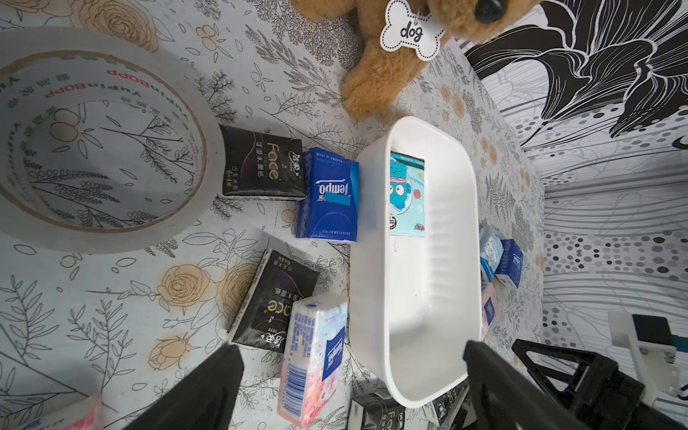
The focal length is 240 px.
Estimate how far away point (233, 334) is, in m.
0.17
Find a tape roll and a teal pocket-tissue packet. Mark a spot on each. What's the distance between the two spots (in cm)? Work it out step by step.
Tape roll: pixel (92, 138), depth ≈ 14.4 cm
Teal pocket-tissue packet: pixel (406, 197), depth ≈ 22.3 cm
Difference in the image plane ≈ 20.7 cm
Depth difference = 22.3 - 14.4 = 7.9 cm
Distance = √(difference in the image plane² + depth difference²) = √(20.7² + 7.9²) = 22.2 cm
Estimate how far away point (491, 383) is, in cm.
7.5
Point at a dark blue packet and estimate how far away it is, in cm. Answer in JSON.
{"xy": [329, 194], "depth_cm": 20.9}
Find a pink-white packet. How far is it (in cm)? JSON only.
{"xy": [316, 357], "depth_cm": 17.0}
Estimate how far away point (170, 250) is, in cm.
16.2
